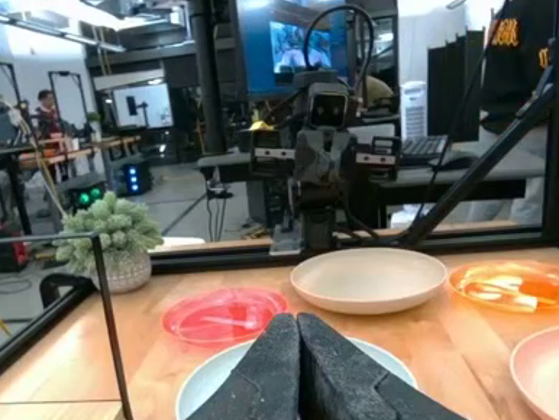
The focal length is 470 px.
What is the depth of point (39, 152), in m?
3.906
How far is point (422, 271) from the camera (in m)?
0.608
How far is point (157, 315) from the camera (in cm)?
61.6
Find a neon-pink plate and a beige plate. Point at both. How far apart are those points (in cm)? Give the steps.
Neon-pink plate: at (220, 316), depth ≈ 58.9 cm
Beige plate: at (378, 280), depth ≈ 63.2 cm
Offset in the image plane ≈ 21.4 cm
Depth offset = 63.2 - 58.9 = 4.3 cm
Straight-line distance = √(offset in the image plane² + depth offset²) = √(21.4² + 4.3²) = 21.8 cm
